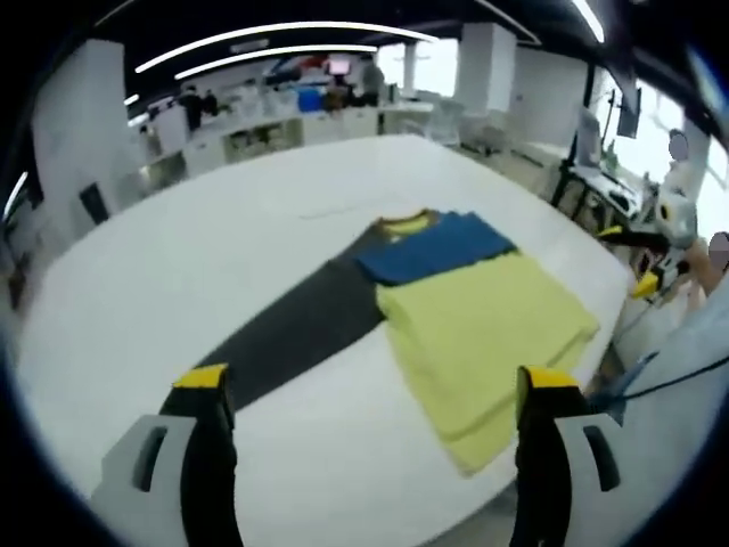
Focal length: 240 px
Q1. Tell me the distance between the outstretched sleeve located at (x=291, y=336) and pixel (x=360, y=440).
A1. 0.160 meters

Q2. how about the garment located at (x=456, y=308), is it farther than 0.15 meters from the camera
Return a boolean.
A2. True

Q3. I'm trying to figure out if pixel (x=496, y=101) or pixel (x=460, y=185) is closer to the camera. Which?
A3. Pixel (x=460, y=185)

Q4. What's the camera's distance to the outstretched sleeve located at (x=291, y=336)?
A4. 0.298 meters

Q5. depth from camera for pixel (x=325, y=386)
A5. 0.252 meters

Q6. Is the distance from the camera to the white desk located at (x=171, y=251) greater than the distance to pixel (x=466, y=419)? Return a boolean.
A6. True

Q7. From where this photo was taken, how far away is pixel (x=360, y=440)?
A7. 0.208 meters

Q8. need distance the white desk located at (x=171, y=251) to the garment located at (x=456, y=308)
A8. 0.608 meters

